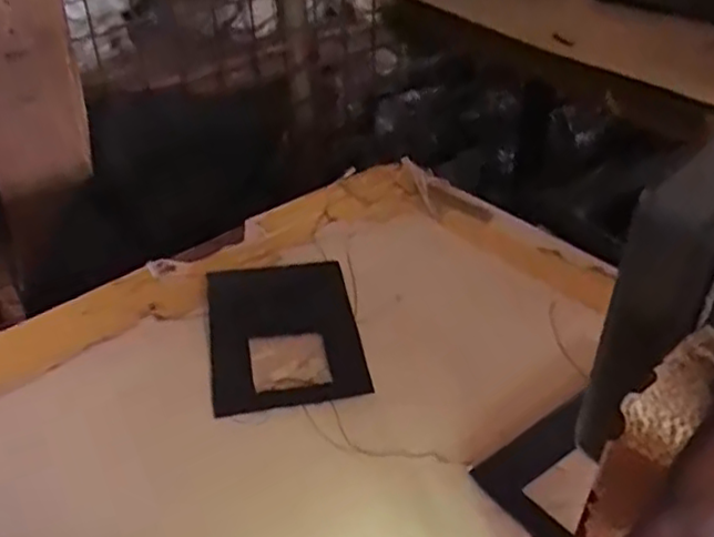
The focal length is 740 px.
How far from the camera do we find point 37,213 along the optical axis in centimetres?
94.5

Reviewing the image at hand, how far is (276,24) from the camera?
1176mm

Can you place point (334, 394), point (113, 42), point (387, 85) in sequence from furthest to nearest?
point (387, 85)
point (113, 42)
point (334, 394)

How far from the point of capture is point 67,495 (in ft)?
1.224

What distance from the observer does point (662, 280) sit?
12.7cm

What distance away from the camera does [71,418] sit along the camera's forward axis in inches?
16.20

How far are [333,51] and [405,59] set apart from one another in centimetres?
84.1

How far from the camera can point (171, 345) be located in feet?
1.509

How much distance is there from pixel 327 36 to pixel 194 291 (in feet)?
2.834

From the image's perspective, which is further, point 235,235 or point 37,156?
point 37,156

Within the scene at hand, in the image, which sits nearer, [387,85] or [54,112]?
[54,112]

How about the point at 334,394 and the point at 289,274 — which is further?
the point at 289,274

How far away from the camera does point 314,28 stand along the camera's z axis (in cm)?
122.0

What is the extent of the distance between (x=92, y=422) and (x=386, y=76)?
1.830 m

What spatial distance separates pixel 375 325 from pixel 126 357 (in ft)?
0.502

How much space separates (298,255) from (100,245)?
0.503 metres

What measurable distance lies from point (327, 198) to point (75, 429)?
270 millimetres

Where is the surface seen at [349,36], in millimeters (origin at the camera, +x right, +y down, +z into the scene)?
(-12, -394, 1256)

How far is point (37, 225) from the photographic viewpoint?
97.5 cm

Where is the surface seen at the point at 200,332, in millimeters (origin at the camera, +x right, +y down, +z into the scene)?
(-100, 41, 473)

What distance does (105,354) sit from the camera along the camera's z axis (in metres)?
0.447

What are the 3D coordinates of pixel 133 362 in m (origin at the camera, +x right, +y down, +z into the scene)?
(-0.135, 0.056, 0.447)

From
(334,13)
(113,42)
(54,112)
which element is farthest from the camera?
(334,13)
